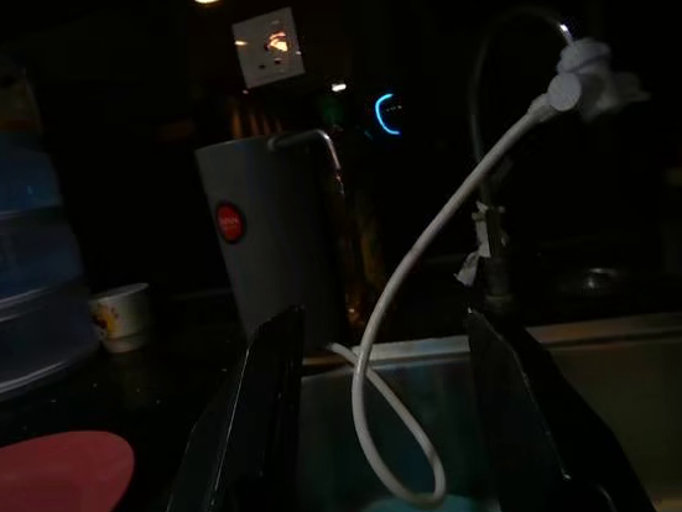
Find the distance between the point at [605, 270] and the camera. I'd estimate 21.4 inches.
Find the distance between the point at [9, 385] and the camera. I'd estimate 23.5 inches.
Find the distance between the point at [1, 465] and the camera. I'd estimate 15.9 inches.
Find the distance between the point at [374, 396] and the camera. I'd estimate 20.8 inches.
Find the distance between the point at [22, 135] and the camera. I'd estimate 24.8 inches.
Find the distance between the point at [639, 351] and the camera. I'd estimate 18.0 inches.
